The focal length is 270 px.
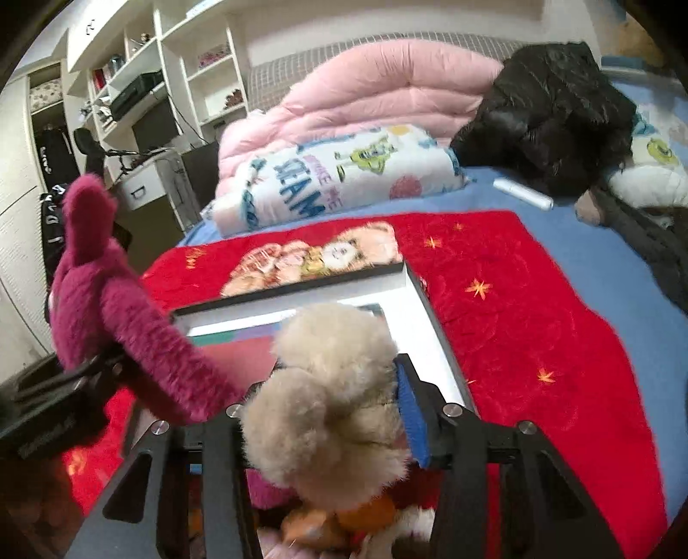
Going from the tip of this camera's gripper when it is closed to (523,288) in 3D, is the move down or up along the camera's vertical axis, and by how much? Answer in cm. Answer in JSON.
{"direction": "up", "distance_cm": 4.0}

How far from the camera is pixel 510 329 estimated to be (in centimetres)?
23.0

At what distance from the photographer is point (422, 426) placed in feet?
0.226

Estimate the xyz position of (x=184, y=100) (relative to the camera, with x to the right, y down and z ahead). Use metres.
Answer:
(-0.847, -1.021, 0.940)

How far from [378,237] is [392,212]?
0.350ft

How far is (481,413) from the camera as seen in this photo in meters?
0.177

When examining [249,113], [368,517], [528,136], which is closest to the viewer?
[368,517]

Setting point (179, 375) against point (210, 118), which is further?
point (210, 118)

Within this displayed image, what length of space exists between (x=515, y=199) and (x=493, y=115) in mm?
210

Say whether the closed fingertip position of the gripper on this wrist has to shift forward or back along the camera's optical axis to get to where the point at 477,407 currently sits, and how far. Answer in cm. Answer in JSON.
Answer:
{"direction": "forward", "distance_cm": 5.4}

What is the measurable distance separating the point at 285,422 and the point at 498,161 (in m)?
0.793

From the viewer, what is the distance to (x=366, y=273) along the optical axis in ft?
1.005

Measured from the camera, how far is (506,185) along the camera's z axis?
0.526 meters

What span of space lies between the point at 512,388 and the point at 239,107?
1469 millimetres

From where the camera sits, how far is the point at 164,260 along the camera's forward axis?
0.538 m

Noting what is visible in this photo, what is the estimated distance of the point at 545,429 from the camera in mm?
143

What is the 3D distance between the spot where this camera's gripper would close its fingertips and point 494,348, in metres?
0.171

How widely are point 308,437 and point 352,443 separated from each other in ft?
0.077

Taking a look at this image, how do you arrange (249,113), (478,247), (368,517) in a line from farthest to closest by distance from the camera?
(249,113) > (478,247) > (368,517)

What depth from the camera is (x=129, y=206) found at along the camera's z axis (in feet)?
3.379

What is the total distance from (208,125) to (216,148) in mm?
239

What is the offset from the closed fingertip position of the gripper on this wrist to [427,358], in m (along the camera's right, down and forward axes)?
(0.075, 0.023, 0.096)

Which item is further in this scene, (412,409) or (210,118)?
(210,118)

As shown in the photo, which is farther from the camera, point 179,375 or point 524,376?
point 524,376

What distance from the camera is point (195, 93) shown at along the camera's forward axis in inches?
38.81

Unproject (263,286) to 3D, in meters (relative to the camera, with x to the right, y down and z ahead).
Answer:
(-0.118, -0.008, 0.381)

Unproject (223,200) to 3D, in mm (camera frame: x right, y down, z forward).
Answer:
(-289, -221, 570)
